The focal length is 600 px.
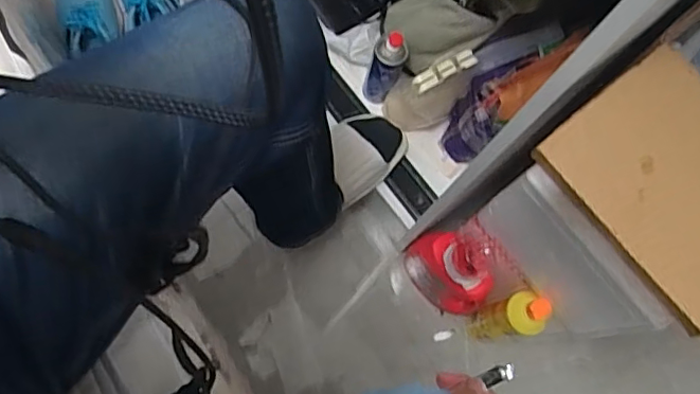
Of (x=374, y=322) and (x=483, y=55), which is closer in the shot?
(x=483, y=55)

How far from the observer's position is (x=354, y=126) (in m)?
0.939

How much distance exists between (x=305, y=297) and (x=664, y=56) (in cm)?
74.9

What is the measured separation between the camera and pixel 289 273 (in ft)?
3.445

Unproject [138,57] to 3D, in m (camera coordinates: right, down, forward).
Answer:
(-0.157, -0.103, 0.436)

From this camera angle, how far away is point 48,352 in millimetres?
452

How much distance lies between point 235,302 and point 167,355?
1.403ft

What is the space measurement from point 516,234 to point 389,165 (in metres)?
0.258

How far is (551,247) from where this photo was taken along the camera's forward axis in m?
0.709

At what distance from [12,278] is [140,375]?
0.175m

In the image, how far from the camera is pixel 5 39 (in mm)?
603

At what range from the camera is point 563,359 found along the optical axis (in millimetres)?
1041

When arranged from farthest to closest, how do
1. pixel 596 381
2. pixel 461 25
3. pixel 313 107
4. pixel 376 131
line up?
pixel 596 381
pixel 376 131
pixel 461 25
pixel 313 107

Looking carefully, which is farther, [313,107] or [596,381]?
[596,381]

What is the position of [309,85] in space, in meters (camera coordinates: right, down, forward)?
(-0.033, -0.091, 0.483)

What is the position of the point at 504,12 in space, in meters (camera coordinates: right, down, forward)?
(0.204, -0.245, 0.796)

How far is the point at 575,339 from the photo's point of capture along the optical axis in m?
1.049

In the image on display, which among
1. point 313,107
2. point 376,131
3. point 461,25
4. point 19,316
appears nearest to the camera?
point 19,316

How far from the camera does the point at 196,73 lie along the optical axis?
44.2 cm

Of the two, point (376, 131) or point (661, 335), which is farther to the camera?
point (661, 335)

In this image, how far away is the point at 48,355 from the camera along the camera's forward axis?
45.3 cm

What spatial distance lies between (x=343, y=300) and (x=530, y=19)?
559 mm

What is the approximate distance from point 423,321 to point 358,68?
0.452m
